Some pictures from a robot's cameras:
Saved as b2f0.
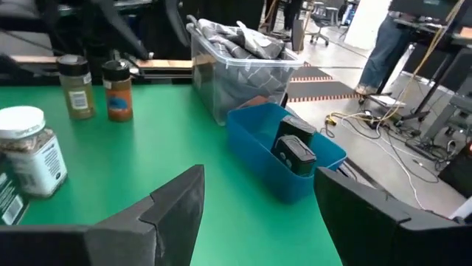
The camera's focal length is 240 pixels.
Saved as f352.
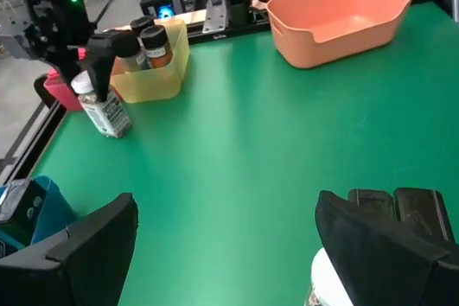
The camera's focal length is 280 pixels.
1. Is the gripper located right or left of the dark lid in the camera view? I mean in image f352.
right
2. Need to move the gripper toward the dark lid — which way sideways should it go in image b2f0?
left
